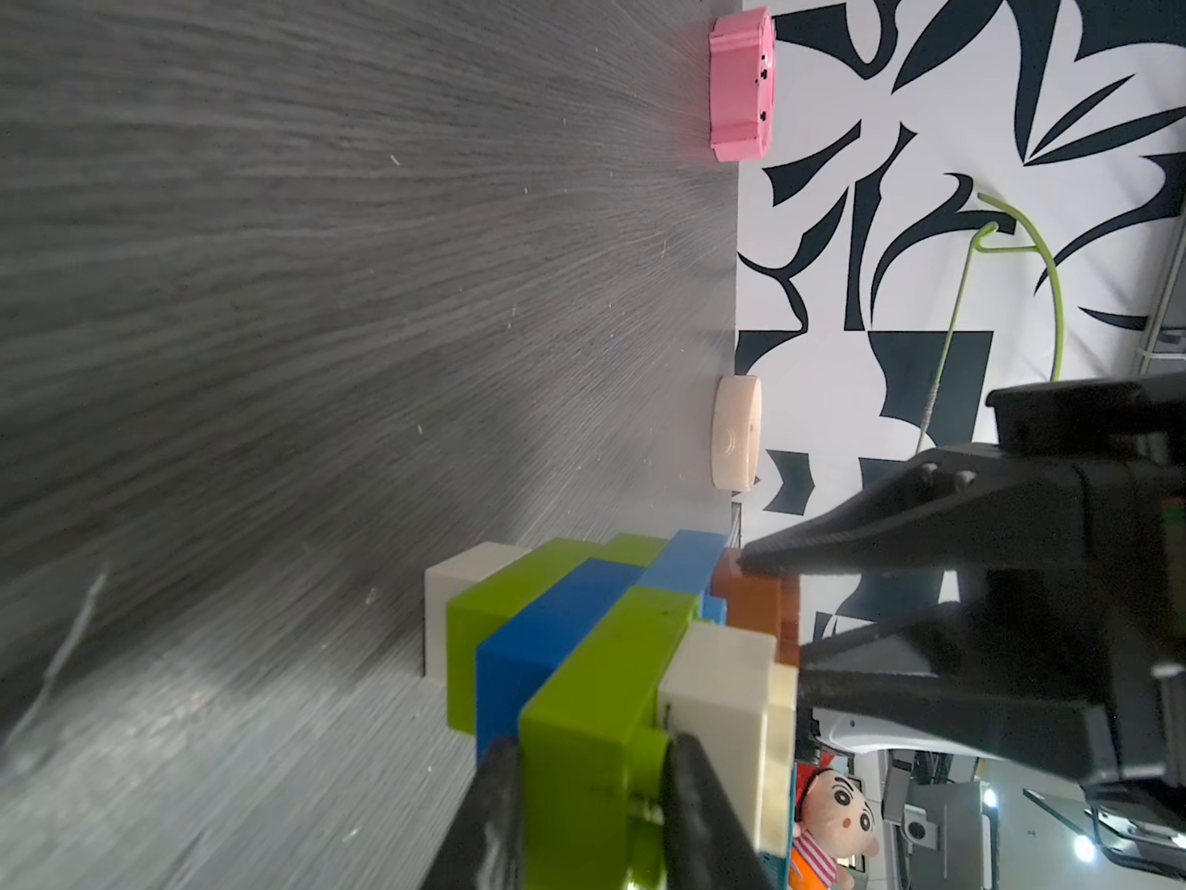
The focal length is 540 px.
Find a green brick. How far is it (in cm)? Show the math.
Location: (594, 740)
Opposite edges: (521, 741), (662, 761)
Size in pixels = √((662 - 521)² + (761 - 741)²) = 142 px
Physical size ≈ 2.3 cm
Distance from the camera = focal length × physical size / size in pixels = 540 × 2.3 / 142 = 8.7 cm
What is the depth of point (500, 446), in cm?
18.2
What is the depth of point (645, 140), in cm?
29.6
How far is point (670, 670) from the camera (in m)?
0.099
